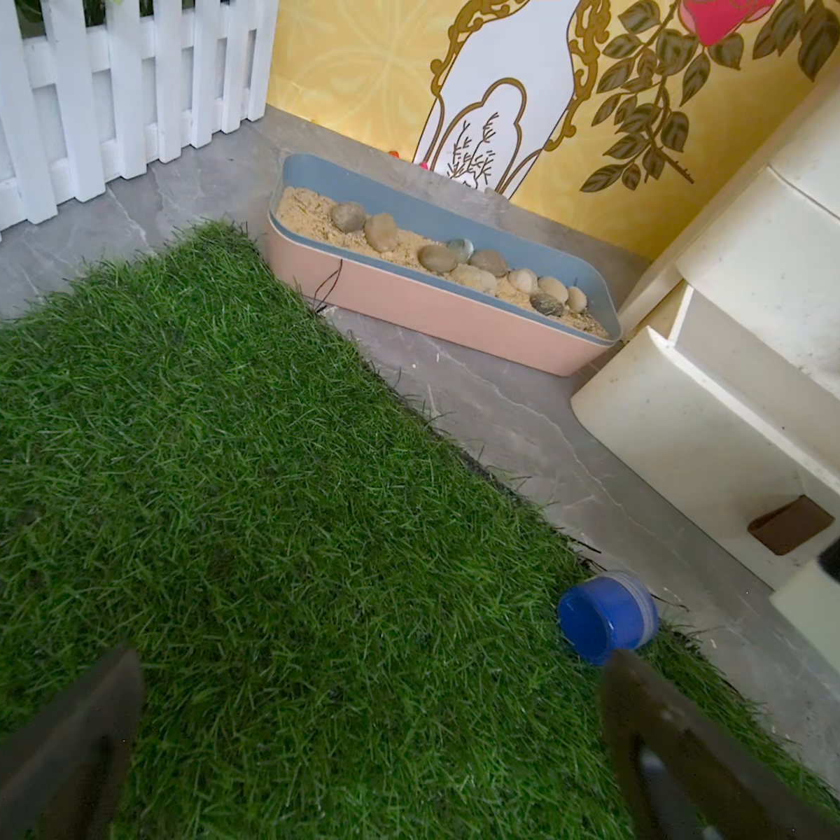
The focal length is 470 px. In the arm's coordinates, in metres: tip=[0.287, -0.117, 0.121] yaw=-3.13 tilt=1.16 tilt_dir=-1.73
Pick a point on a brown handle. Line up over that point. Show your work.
Brown handle: at (782, 529)
Going straight down, the gripper lands at: (266, 727)
Offset right in the image ≈ 0.297 m
Offset up in the image ≈ 0.100 m
Image right, in the arm's axes = (cos(yaw), sin(yaw)) = (cos(-3.13), sin(-3.13)) = (-1.000, -0.012)
Image up, in the arm's axes = (-sin(yaw), cos(yaw)) = (0.012, -1.000)
Move = offset right * image right + offset up * image up = 0.297 * (-1.000, -0.012) + 0.100 * (0.012, -1.000) = (-0.296, -0.104) m
Goal = tip + move = (0.287, -0.117) + (-0.296, -0.104) = (-0.009, -0.221) m
Length of the move = sqrt((-0.296)^2 + (-0.104)^2) = 0.314 m
Lined up before the move (within 0.02 m)? 0.314 >= 0.02, so no
